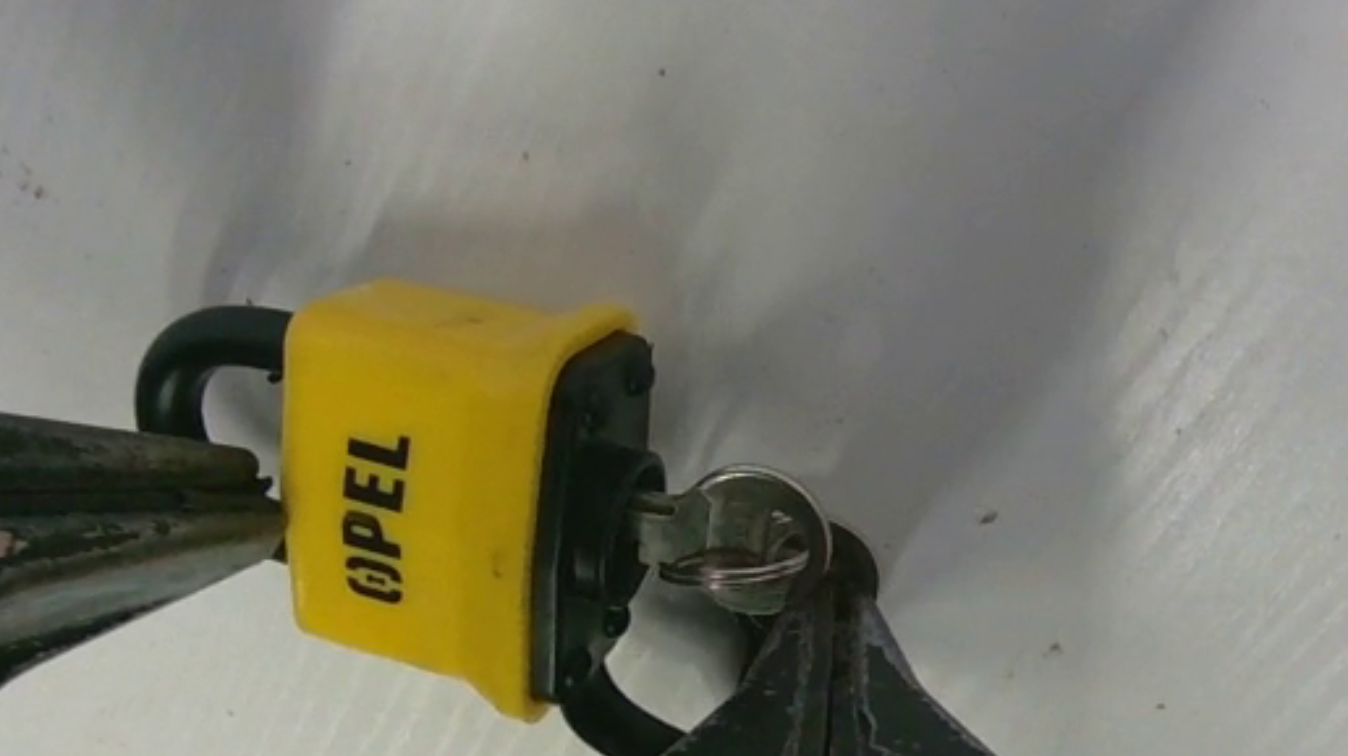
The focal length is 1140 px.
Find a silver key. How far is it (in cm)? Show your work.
Location: (726, 534)
Edge pixels: (642, 542), (831, 542)
Size in pixels = 831 - 642 = 189 px
Actual size ~ 2.4 cm
Depth = focal length * actual size / size in pixels = 1140 * 2.4 / 189 = 14.5 cm
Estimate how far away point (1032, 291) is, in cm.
14.0
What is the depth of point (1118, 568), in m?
0.150
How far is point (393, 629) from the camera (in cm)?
13.2
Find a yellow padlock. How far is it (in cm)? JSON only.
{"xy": [435, 487], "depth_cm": 12.4}
